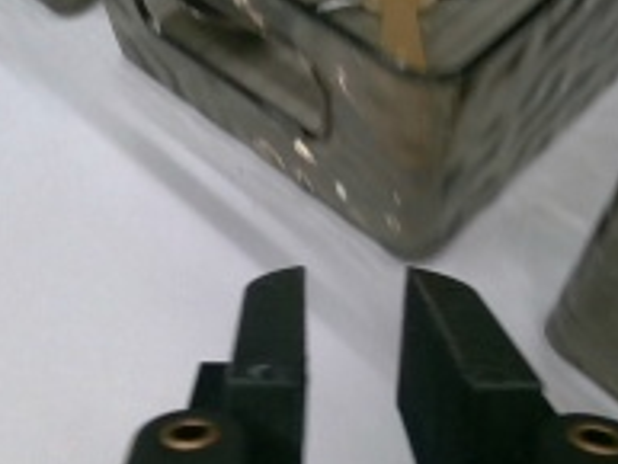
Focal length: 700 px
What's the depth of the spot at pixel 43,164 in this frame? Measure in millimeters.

Looks like 244 millimeters.

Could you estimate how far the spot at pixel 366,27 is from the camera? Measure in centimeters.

26.6 centimeters.

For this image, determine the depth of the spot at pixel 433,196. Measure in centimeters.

Estimated at 18.4 centimeters.

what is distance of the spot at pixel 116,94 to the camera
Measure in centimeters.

Depth: 25.9 centimeters.

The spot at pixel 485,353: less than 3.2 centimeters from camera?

No.

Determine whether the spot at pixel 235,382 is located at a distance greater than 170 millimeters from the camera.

No.

